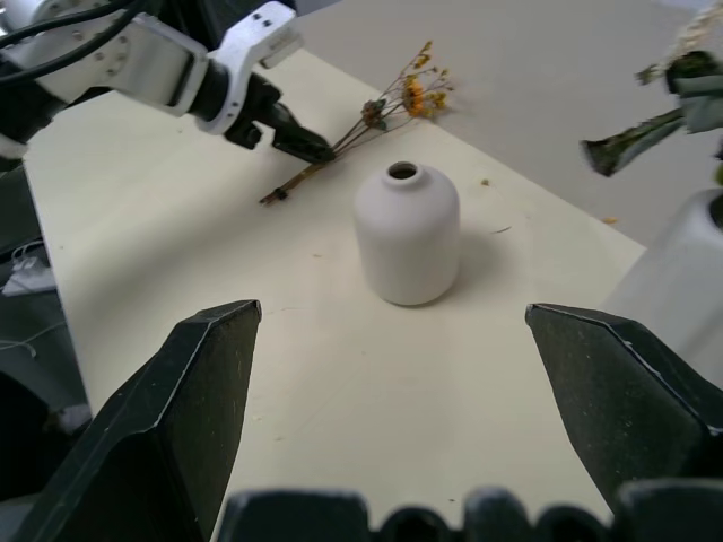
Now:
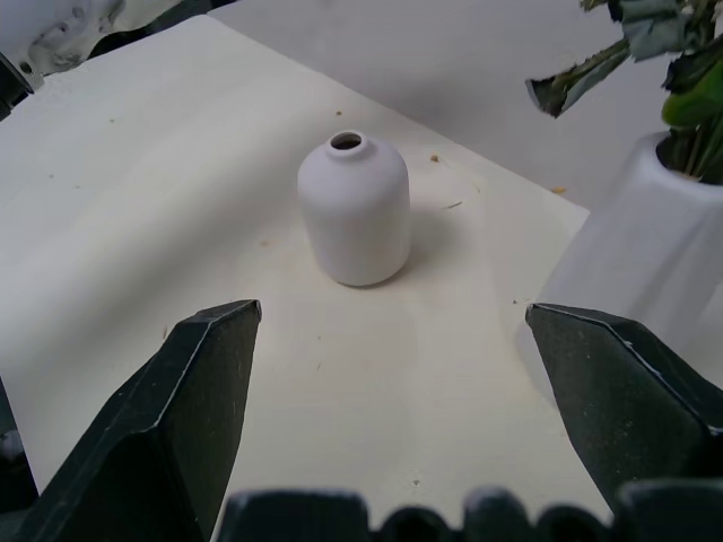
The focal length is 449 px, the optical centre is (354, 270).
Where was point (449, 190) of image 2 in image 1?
[498, 215]
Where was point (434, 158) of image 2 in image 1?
[485, 182]
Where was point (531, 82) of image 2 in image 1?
[586, 143]
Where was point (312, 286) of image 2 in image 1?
[360, 301]
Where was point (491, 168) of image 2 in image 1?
[543, 195]
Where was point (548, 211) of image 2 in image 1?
[598, 242]
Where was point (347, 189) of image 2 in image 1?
[400, 216]
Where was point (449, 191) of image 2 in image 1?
[498, 216]
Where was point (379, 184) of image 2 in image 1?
[431, 213]
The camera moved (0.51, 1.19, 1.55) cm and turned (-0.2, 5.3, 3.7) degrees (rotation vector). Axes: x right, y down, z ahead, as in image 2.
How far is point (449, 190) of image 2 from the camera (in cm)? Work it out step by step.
Match in image 1: (498, 215)
Lens distortion: small
Without the rotation = (498, 215) rotated by (0.2, -5.3, -3.7) degrees = (450, 207)
Disparity in y = 207 - 190 = 17 px
Pixels from centre = 207 - 270 = -63 px
Depth = (focal length × move down - pixels from centre × move ahead) / disparity = (449 × 1.19 - (-63) × 1.55) / 17 = (534.31 - (-97.65)) / 17 = 631.96 / 17 = 37.2 cm
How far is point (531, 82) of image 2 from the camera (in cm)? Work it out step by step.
Match in image 1: (586, 143)
Lens distortion: small
Without the rotation = (586, 143) rotated by (0.2, -5.3, -3.7) degrees = (528, 134)
Disparity in y = 134 - 82 = 52 px
Pixels from centre = 134 - 270 = -136 px
Depth = (focal length × move down - pixels from centre × move ahead) / disparity = (449 × 1.19 - (-136) × 1.55) / 52 = (534.31 - (-210.8)) / 52 = 745.11 / 52 = 14.3 cm
